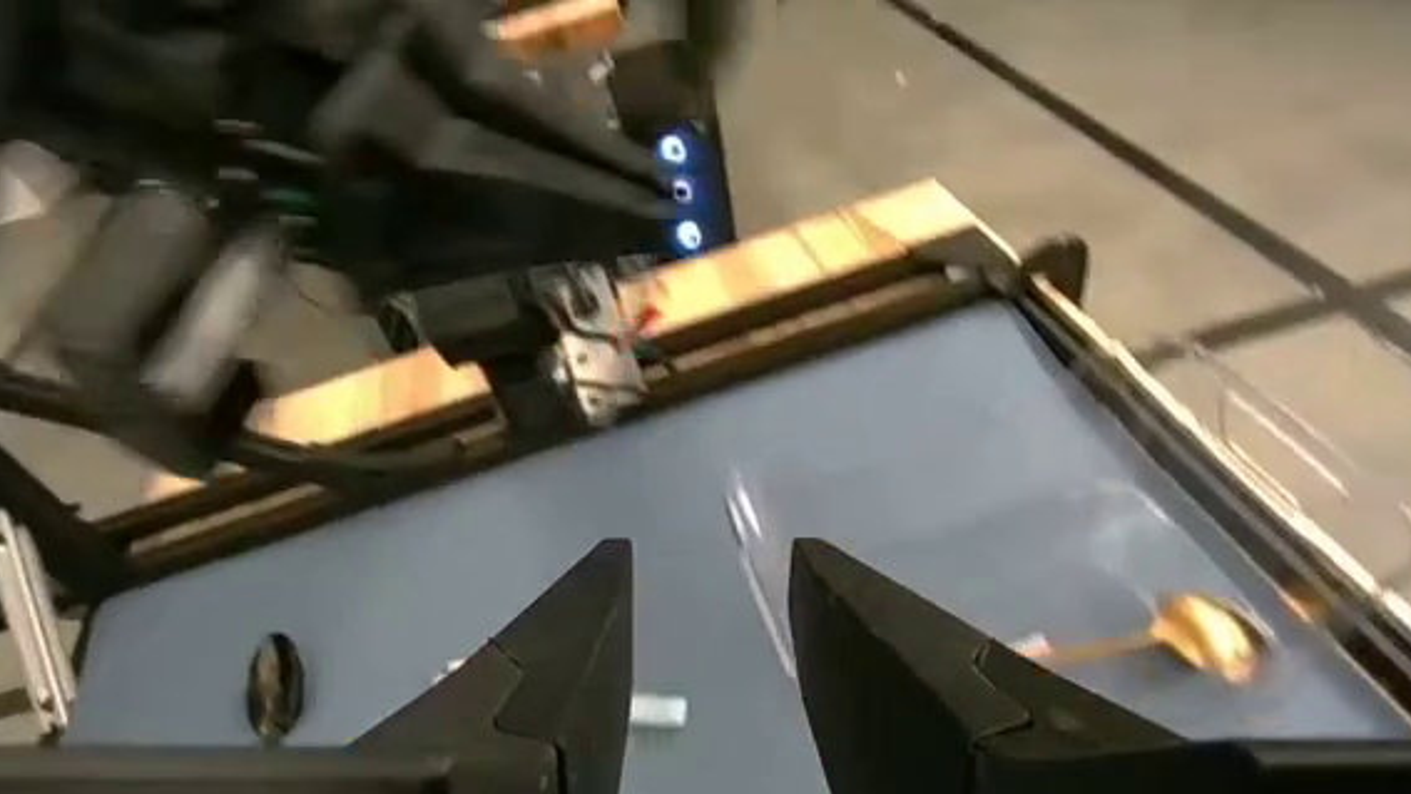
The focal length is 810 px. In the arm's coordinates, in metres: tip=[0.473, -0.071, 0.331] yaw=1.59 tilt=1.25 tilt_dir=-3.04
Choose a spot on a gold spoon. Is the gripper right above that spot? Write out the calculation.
Gold spoon: pixel (1200, 625)
Spot straight below the gripper: below the picture
Offset right in the picture ≈ 0.193 m
Offset up in the picture ≈ 0.176 m
Picture right, in the arm's axes = (cos(yaw), sin(yaw)) = (cos(1.59), sin(1.59)) = (-0.019, 1.000)
Picture up, in the arm's axes = (-sin(yaw), cos(yaw)) = (-1.000, -0.019)
Move = offset right × picture right + offset up × picture up = 0.193 × (-0.019, 1.000) + 0.176 × (-1.000, -0.019) = (-0.180, 0.190) m
New position = tip + move = (0.473, -0.071) + (-0.180, 0.190) = (0.293, 0.119) m
Length of the move = √((-0.180)² + 0.190²) = 0.262 m
Lined up (within 0.02 m)? 0.262 ≥ 0.02, so no
